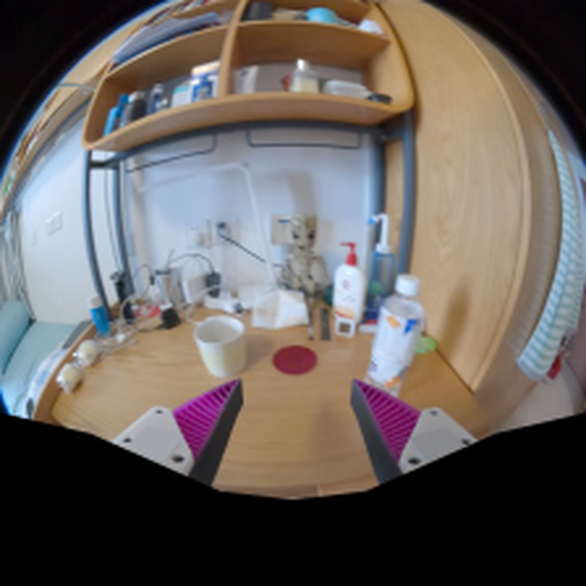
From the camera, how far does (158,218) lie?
611 mm

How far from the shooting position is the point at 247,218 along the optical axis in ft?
2.128

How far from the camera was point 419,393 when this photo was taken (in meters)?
0.326

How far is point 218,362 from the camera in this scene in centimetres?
36.7

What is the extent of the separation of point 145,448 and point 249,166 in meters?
0.687

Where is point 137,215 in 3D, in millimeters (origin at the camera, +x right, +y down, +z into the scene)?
(-523, -253, 595)

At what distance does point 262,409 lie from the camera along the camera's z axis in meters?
0.324

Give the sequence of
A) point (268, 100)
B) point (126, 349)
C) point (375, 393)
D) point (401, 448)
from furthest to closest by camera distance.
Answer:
point (126, 349), point (268, 100), point (375, 393), point (401, 448)

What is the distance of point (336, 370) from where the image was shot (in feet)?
1.327

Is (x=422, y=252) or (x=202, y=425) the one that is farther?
(x=422, y=252)

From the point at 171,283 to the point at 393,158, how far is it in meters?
0.721

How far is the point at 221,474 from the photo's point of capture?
21.1cm

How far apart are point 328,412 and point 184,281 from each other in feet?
1.597

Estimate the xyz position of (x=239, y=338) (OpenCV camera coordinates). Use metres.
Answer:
(-0.093, 0.079, 0.373)

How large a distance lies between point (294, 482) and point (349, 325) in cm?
36.0

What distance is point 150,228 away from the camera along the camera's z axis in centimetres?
62.0

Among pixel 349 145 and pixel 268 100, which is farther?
pixel 349 145
